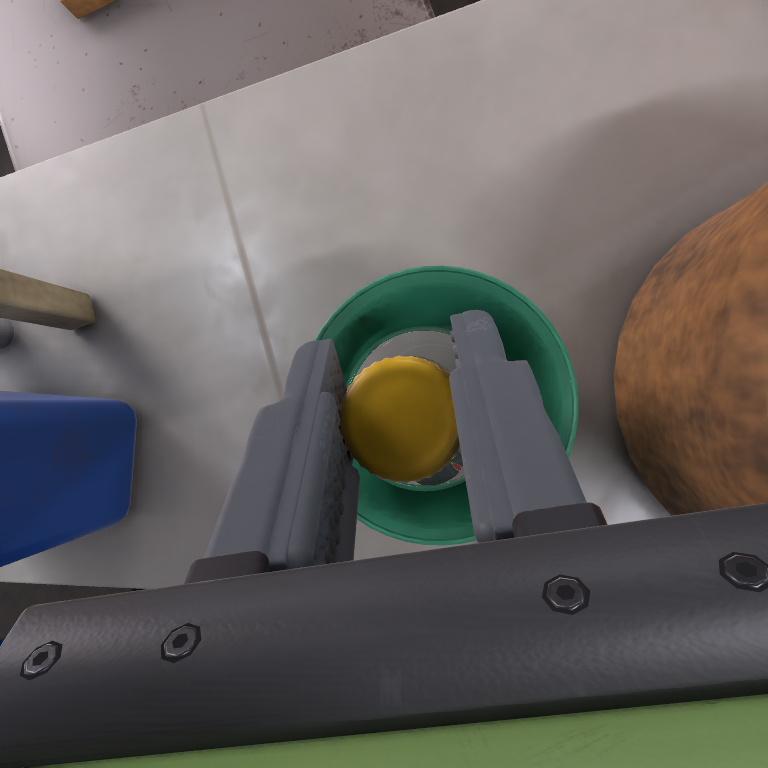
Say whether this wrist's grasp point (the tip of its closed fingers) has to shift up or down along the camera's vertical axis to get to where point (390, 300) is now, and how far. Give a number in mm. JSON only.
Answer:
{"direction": "up", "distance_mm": 39}

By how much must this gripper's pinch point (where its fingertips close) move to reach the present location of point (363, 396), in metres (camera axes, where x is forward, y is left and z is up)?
(-0.019, 0.010, -0.007)

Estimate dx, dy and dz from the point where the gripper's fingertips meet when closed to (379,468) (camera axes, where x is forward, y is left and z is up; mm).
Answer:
(-20, 6, -24)

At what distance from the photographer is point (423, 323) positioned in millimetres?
350

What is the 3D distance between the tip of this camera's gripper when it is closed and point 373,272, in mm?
225

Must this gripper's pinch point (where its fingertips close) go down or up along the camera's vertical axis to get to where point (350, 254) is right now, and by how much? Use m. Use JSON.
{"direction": "up", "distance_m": 0.082}

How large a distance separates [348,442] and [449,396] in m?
0.027

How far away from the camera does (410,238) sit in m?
0.364

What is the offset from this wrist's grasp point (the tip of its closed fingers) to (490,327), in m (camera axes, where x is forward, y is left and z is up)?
(-0.021, -0.021, 0.010)

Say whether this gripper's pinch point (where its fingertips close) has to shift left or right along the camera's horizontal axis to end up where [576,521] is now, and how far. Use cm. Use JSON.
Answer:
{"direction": "right", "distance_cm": 2.2}

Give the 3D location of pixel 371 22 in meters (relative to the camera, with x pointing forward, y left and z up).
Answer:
(0.474, 0.011, 0.309)

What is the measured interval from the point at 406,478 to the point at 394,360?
0.028m

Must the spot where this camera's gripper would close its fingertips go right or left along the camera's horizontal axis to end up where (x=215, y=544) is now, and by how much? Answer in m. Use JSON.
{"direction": "left", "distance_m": 0.032}

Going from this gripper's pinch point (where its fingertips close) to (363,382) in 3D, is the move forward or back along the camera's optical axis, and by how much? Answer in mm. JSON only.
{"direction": "back", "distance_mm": 20}

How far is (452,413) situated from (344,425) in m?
0.026

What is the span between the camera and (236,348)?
0.377m

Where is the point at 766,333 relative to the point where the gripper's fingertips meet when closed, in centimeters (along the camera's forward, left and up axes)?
(3.3, -12.4, 1.3)

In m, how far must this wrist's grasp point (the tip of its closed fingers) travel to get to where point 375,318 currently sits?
0.151

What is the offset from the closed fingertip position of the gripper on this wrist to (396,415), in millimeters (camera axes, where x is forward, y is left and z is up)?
(-21, 2, -11)

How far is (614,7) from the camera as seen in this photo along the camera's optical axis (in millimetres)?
352
